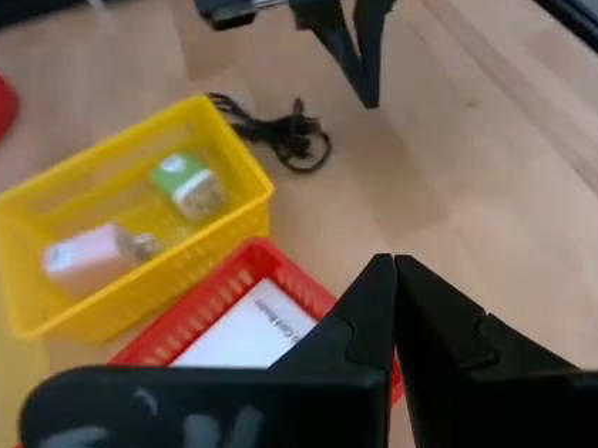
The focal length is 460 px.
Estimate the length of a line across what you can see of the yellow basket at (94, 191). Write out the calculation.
Physical size ≈ 15.4 cm
Opposite edges: (4, 293), (254, 160)
Size in pixels = sqrt((254 - 4)^2 + (293 - 160)^2) = 283 px
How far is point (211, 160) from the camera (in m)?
0.333
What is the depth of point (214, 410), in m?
0.035
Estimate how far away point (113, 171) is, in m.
0.313
